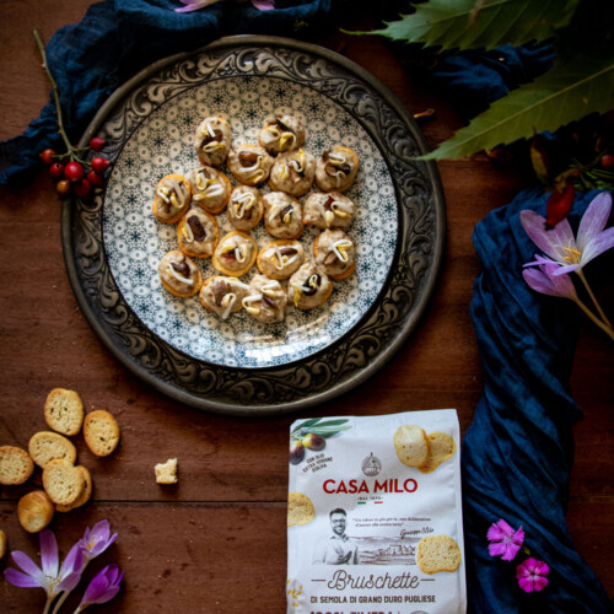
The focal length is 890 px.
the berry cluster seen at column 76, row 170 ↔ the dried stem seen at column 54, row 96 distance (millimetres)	75
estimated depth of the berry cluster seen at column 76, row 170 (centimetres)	77
